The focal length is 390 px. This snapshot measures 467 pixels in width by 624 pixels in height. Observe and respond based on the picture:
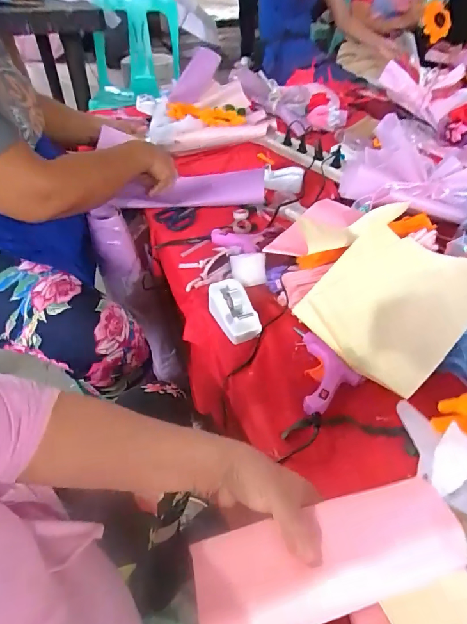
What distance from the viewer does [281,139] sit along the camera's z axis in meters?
1.056

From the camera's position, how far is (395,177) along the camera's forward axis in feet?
2.445

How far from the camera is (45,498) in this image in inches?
15.64

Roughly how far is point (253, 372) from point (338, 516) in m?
0.258

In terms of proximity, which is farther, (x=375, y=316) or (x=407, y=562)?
(x=375, y=316)

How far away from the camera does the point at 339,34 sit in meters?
2.150

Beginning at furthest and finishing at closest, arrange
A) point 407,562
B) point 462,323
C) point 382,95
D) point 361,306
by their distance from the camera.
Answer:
1. point 382,95
2. point 361,306
3. point 462,323
4. point 407,562

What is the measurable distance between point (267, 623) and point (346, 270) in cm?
44.4

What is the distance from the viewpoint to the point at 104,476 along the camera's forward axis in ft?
1.108

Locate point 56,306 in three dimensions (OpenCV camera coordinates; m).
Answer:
(-0.287, -0.009, 0.631)

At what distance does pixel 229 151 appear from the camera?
3.386ft

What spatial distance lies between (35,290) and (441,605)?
0.651 m

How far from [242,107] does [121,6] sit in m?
1.230

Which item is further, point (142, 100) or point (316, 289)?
point (142, 100)

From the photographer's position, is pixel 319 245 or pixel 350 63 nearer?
pixel 319 245

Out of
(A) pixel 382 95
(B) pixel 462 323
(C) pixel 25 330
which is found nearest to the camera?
(B) pixel 462 323

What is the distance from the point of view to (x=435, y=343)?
496 mm

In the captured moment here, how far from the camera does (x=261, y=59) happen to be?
5.730 ft

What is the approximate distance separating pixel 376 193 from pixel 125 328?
548 mm

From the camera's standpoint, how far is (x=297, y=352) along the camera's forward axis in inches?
22.02

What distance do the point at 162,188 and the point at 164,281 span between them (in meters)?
0.209

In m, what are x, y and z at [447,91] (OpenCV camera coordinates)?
(0.661, -0.680, 1.200)

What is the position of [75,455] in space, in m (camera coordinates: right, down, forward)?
(-0.135, 0.123, 0.334)
